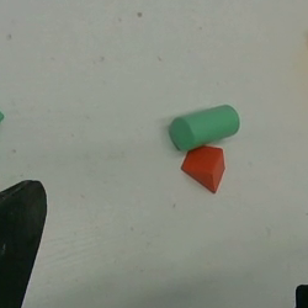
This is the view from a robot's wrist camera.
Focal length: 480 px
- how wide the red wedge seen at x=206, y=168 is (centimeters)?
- My estimate is 3.7cm.
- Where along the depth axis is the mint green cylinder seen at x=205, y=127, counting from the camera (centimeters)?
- I'd say 40.6cm.
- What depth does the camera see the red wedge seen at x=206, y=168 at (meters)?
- 0.409m or so.
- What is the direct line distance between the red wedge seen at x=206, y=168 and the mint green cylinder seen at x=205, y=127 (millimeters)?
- Just about 35mm.
